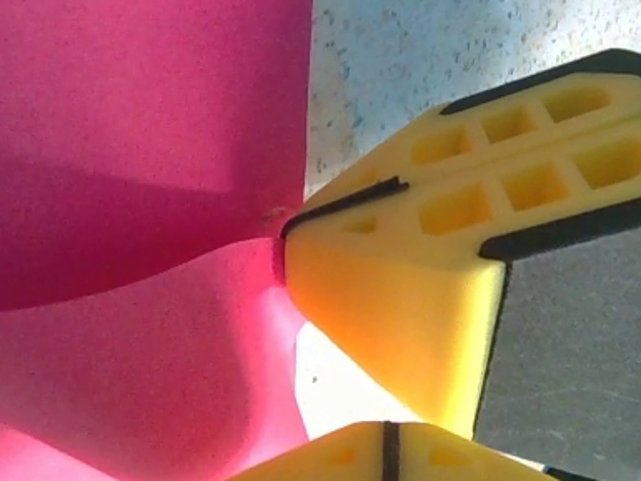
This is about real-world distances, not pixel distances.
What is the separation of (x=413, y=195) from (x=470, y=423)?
36mm

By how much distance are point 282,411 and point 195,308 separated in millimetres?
38

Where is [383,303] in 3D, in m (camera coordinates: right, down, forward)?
(0.009, 0.009, 0.095)

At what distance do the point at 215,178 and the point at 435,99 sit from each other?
0.071 metres

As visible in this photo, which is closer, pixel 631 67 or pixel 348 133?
pixel 631 67

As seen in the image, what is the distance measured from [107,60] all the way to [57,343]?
1.54 inches

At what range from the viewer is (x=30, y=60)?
0.083m

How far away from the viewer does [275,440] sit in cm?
13.3

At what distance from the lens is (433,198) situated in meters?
0.097

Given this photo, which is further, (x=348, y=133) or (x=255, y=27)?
(x=348, y=133)

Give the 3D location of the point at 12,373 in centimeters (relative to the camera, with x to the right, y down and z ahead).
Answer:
(-4.0, 1.7, 8.9)

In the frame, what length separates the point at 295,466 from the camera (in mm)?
78

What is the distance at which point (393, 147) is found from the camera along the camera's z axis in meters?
0.115

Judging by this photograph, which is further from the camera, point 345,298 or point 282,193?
point 282,193

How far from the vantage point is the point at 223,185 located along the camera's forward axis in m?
0.113

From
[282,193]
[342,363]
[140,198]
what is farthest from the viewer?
[342,363]

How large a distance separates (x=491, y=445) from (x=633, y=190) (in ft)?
0.147

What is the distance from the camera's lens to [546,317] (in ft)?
0.277

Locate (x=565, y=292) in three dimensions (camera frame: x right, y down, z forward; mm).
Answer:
(32, 7, 82)

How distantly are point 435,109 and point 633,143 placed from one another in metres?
0.040

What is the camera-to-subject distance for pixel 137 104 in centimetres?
9.6

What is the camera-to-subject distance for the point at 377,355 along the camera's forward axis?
0.102 metres

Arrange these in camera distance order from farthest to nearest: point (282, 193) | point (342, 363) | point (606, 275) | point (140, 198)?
point (342, 363)
point (282, 193)
point (140, 198)
point (606, 275)
